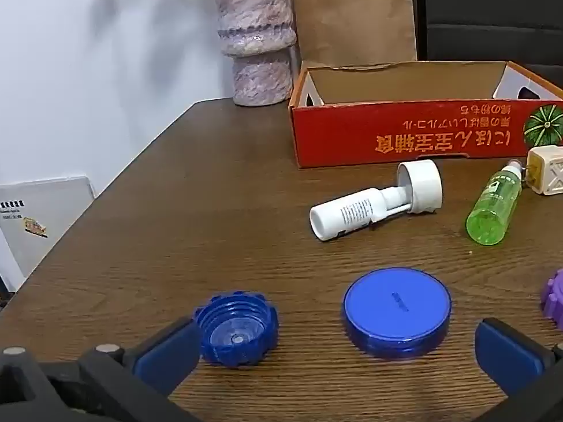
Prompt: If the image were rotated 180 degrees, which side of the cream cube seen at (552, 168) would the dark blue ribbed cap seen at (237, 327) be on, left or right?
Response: right

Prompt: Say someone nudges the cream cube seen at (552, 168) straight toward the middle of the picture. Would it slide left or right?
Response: left

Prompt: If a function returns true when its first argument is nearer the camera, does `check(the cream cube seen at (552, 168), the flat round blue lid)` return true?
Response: no

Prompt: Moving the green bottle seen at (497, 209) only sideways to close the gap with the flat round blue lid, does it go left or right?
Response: left

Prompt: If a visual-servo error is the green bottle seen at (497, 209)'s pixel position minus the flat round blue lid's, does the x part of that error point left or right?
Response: right

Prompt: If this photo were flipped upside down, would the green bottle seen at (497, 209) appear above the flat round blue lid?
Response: no

